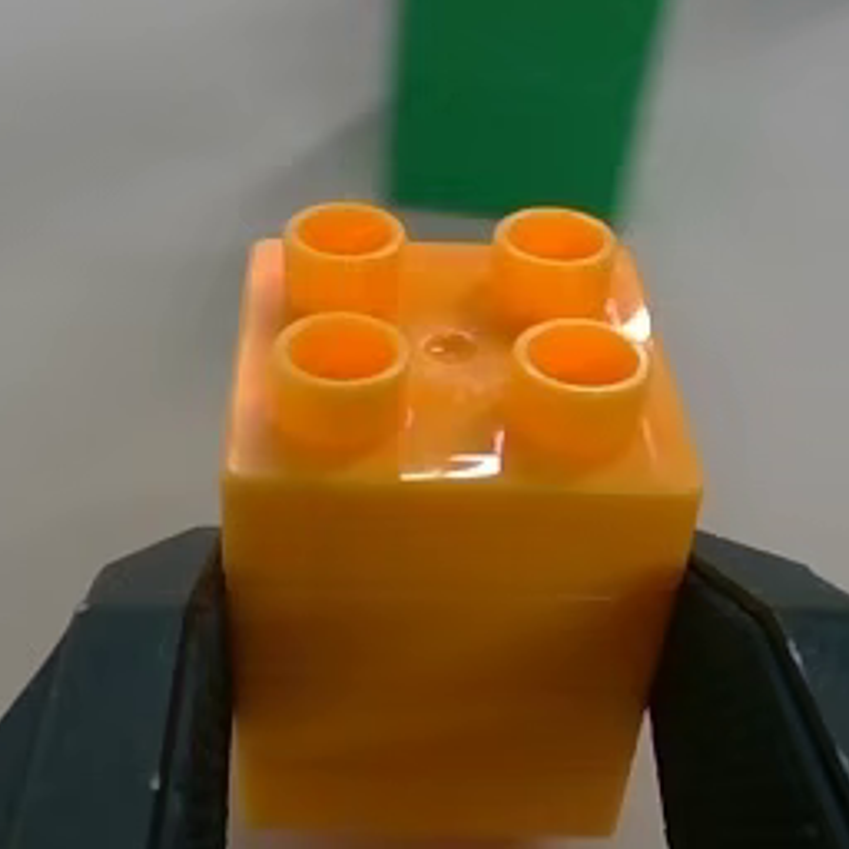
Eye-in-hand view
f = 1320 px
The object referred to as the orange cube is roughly 0.05 metres long.
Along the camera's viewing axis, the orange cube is 0.08 metres out.
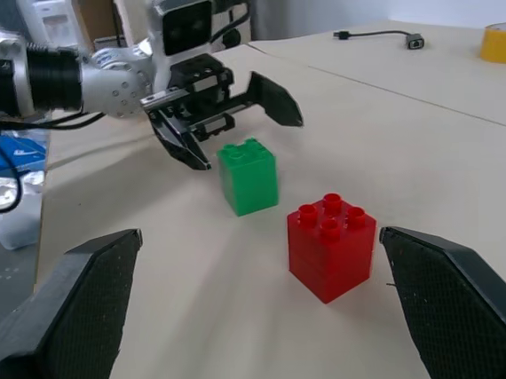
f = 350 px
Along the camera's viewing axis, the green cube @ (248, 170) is 0.23 metres out.
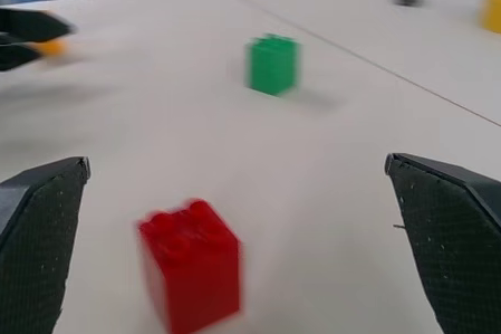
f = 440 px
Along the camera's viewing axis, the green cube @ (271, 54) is 0.36 metres out.
